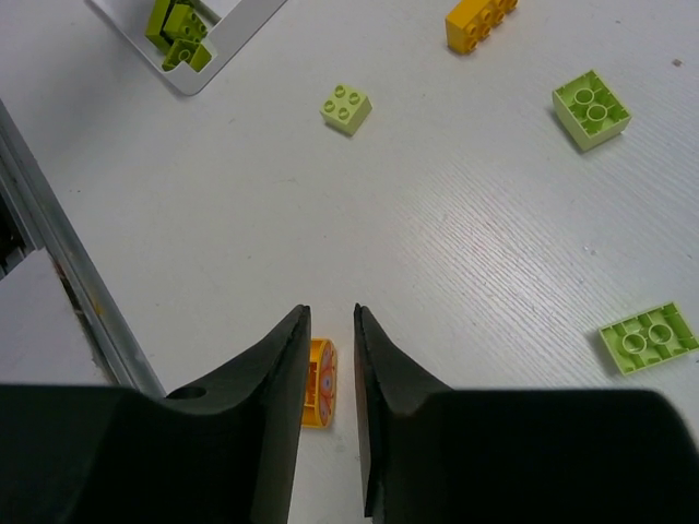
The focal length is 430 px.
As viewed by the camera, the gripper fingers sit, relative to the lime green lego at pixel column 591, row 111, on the left.
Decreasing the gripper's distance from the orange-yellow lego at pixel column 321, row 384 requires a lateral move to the left.
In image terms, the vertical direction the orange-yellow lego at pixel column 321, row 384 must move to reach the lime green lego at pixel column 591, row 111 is up.
